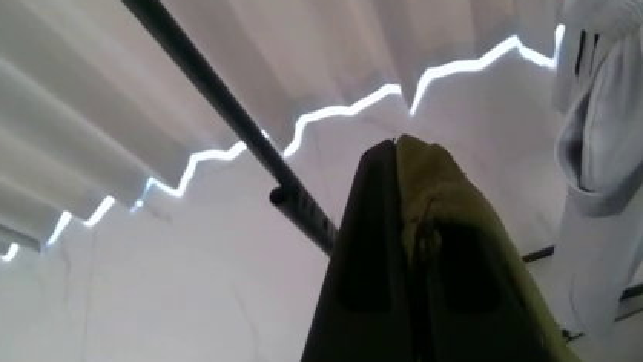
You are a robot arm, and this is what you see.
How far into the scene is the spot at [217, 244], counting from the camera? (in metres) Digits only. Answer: 1.48
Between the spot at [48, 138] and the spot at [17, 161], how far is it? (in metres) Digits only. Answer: 0.13
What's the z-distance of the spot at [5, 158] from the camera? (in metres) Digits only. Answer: 1.40
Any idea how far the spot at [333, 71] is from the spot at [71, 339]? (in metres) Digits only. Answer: 1.09
